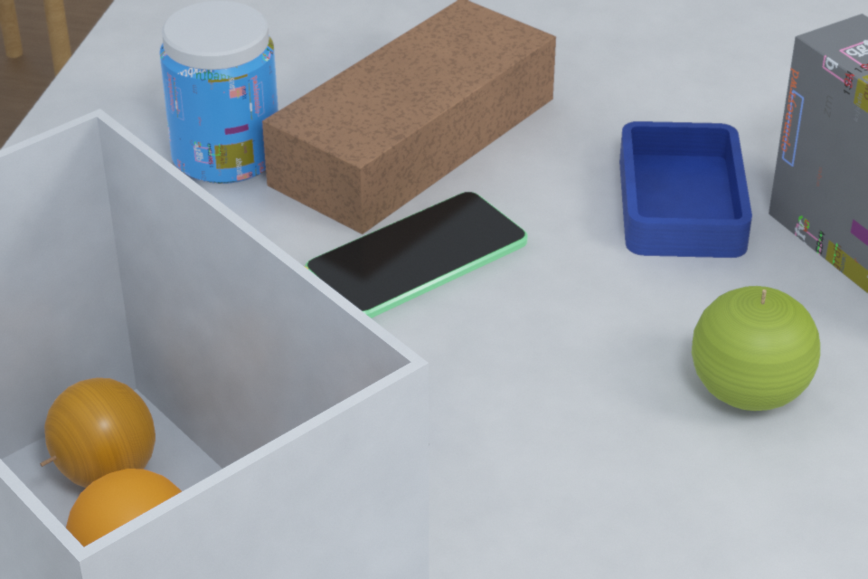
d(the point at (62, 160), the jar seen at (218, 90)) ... 0.9 ft
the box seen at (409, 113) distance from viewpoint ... 4.3 ft
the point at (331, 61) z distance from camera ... 4.9 ft
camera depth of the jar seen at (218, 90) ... 4.2 ft
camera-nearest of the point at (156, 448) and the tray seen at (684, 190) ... the point at (156, 448)
